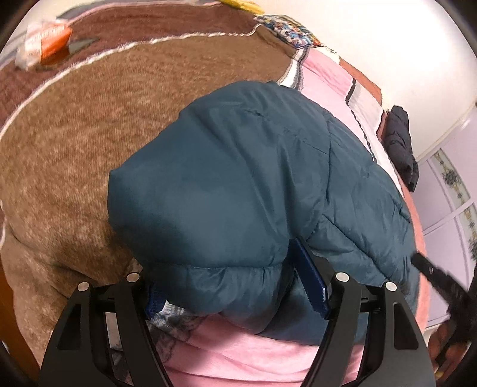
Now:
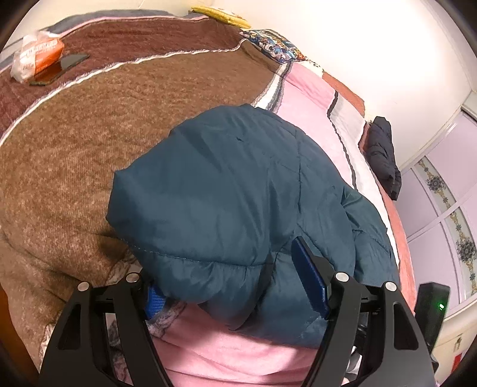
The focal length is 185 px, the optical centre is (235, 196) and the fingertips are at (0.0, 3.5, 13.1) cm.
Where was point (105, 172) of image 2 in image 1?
[120, 150]
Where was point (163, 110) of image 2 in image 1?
[185, 86]
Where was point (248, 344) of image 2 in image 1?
[279, 343]
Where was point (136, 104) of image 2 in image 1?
[154, 81]
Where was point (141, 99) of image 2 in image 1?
[159, 75]
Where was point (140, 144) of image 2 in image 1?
[160, 120]
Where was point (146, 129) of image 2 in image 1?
[167, 104]
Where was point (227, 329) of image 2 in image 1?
[251, 332]
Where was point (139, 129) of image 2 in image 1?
[159, 105]
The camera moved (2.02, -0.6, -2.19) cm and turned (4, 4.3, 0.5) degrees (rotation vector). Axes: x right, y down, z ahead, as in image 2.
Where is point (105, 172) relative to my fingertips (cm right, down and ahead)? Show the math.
Same point in image 1: (120, 150)
Lens distortion: too large to triangulate
Estimated depth ~ 15.9 cm
Right of the camera ~ -13.8 cm
Down from the camera ~ -2.5 cm
Offset = (right, down, depth) - fingertips = (-13.8, -2.5, 15.9) - (0.0, 3.5, 13.1) = (-13.8, -6.0, 2.8) cm
Between the fingers? no
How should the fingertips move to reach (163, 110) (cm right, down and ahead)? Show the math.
Same point in image 1: (185, 86)
Lens distortion: too large to triangulate
Estimated depth ~ 24.2 cm
Right of the camera ~ -10.9 cm
Down from the camera ~ -12.9 cm
Offset = (right, down, depth) - fingertips = (-10.9, -12.9, 24.2) - (0.0, 3.5, 13.1) = (-10.9, -16.4, 11.1) cm
Between the fingers? no
